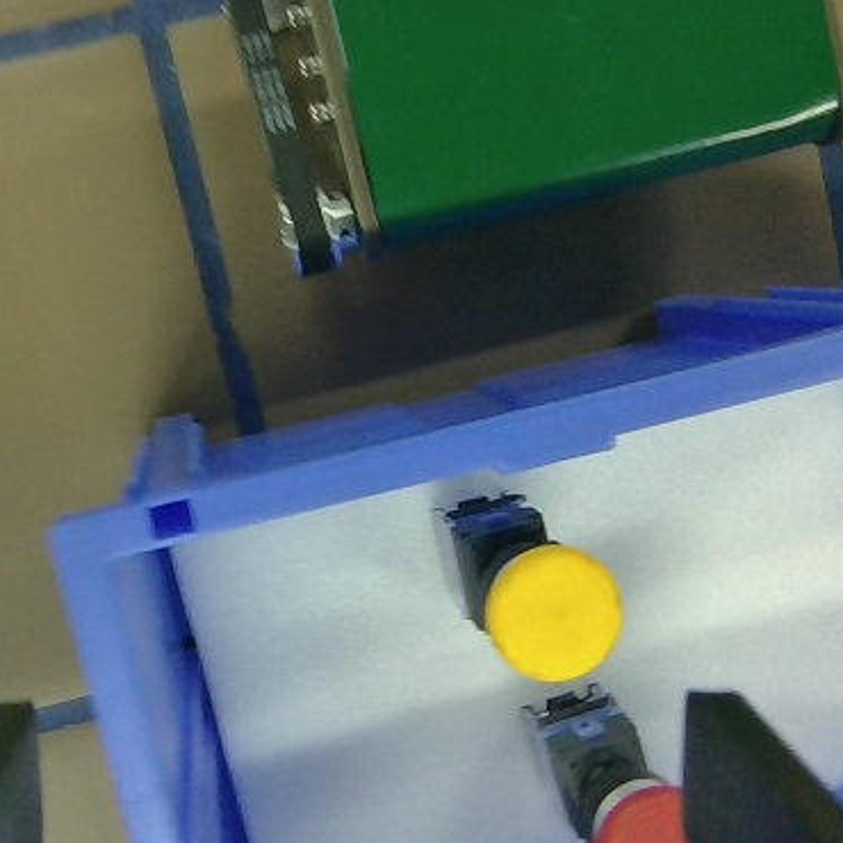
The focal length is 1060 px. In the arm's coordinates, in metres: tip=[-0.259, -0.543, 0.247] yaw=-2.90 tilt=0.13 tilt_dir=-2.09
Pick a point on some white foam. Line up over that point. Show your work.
White foam: at (743, 522)
Where the gripper would land: (255, 486)
Gap right in the picture ~ 0.173 m
Gap up in the picture ~ -0.016 m
Picture right, in the arm's axes = (cos(yaw), sin(yaw)) = (cos(-2.90), sin(-2.90)) = (-0.971, -0.239)
Picture up, in the arm's axes = (-sin(yaw), cos(yaw)) = (0.239, -0.971)
Move = gap right * picture right + gap up * picture up = 0.173 * (-0.971, -0.239) + (-0.016) * (0.239, -0.971) = (-0.172, -0.026) m
New position = tip + move = (-0.259, -0.543) + (-0.172, -0.026) = (-0.431, -0.569) m
Distance to move = sqrt((-0.172)**2 + (-0.026)**2) = 0.174 m
Lined up before moving (within 0.02 m)? 0.174 >= 0.02, so no
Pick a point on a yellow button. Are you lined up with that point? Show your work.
Yellow button: at (552, 607)
Where the gripper would land: (255, 486)
Gap right in the picture ~ 0.076 m
Gap up in the picture ~ -0.021 m
Picture right, in the arm's axes = (cos(yaw), sin(yaw)) = (cos(-2.90), sin(-2.90)) = (-0.971, -0.239)
Picture up, in the arm's axes = (-sin(yaw), cos(yaw)) = (0.239, -0.971)
Move = gap right * picture right + gap up * picture up = 0.076 * (-0.971, -0.239) + (-0.021) * (0.239, -0.971) = (-0.079, 0.002) m
New position = tip + move = (-0.259, -0.543) + (-0.079, 0.002) = (-0.338, -0.541) m
Distance to move = sqrt((-0.079)**2 + 0.002**2) = 0.079 m
Lined up (within 0.02 m)? 0.079 >= 0.02, so no
